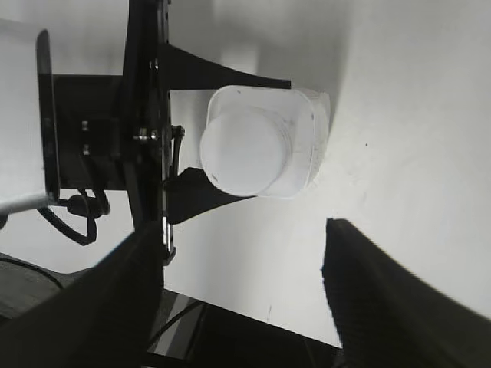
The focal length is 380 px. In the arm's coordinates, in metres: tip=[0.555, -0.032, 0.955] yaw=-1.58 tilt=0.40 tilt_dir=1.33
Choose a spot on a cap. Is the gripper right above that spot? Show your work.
Cap: pixel (244, 148)
Where the gripper would land: (300, 172)
Error right in the picture ≈ -0.020 m
Error up in the picture ≈ 0.017 m
Picture right, in the arm's axes = (cos(yaw), sin(yaw)) = (cos(-1.58), sin(-1.58)) = (-0.009, -1.000)
Picture up, in the arm's axes = (-sin(yaw), cos(yaw)) = (1.000, -0.009)
Move = error right · picture right + error up · picture up = -0.020 · (-0.009, -1.000) + 0.017 · (1.000, -0.009) = (0.017, 0.020) m
Goal = tip + move = (0.555, -0.032) + (0.017, 0.020) = (0.572, -0.012) m
Distance to move = √(0.017² + 0.020²) = 0.026 m
Lined up (within 0.02 m)? 0.026 ≥ 0.02, so no
